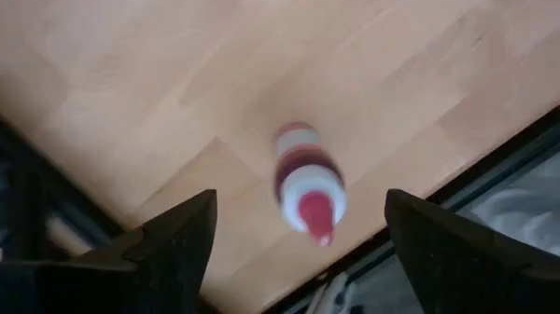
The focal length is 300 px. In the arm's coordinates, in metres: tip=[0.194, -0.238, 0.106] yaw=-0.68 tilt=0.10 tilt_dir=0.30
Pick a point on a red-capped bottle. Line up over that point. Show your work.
Red-capped bottle: at (307, 184)
Going straight down, the gripper lands at: (269, 131)
Error right in the picture ~ 0.015 m
Error up in the picture ~ -0.010 m
Picture right, in the arm's axes = (cos(yaw), sin(yaw)) = (cos(-0.68), sin(-0.68)) = (0.778, -0.629)
Picture up, in the arm's axes = (-sin(yaw), cos(yaw)) = (0.629, 0.778)
Move = error right * picture right + error up * picture up = 0.015 * (0.778, -0.629) + (-0.010) * (0.629, 0.778) = (0.005, -0.017) m
New position = tip + move = (0.194, -0.238) + (0.005, -0.017) = (0.199, -0.255) m
Length of the move = sqrt(0.005**2 + (-0.017)**2) = 0.018 m
Already lined up (within 0.02 m)? 0.018 < 0.02, so yes
